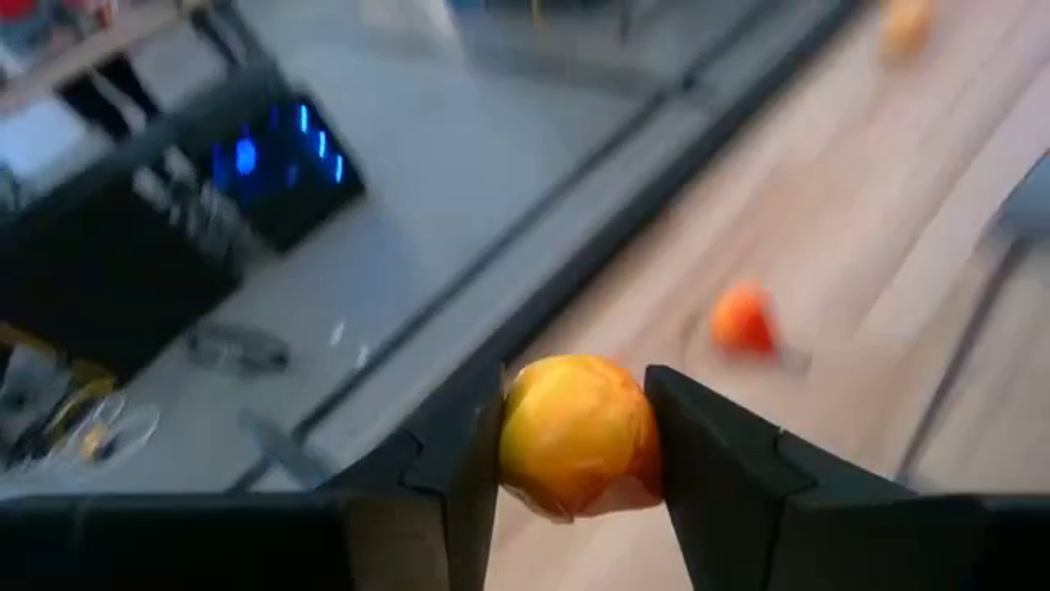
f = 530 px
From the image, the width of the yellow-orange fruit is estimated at 27 mm.
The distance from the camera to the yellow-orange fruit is 85 mm.
